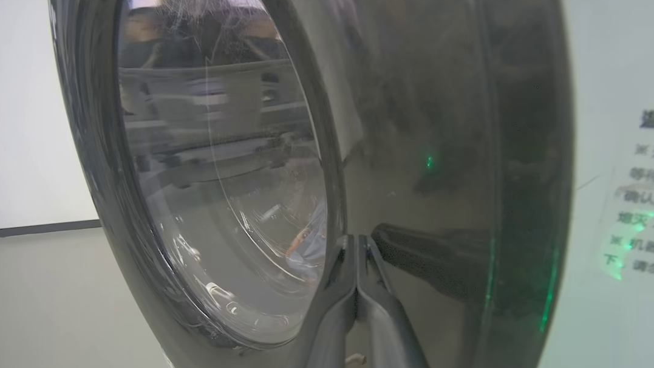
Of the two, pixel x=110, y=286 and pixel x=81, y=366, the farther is pixel x=110, y=286.
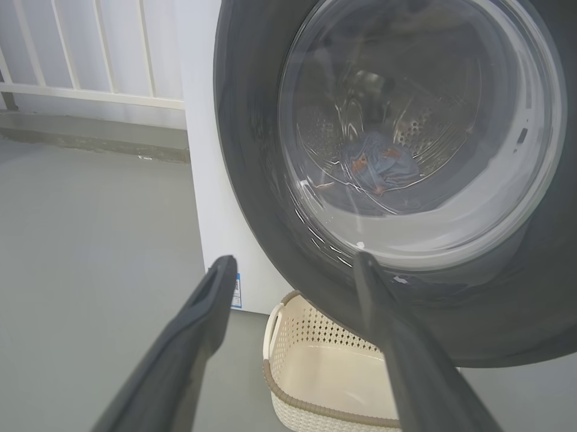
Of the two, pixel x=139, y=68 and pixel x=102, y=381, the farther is pixel x=139, y=68.
